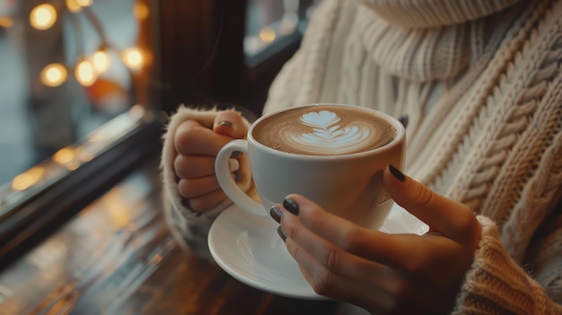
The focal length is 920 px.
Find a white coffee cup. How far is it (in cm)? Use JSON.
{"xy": [320, 160], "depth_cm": 58.4}
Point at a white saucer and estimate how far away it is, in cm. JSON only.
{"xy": [271, 255], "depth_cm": 65.8}
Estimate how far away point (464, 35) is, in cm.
82.3
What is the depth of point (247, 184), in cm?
72.6
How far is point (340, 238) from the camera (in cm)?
56.9
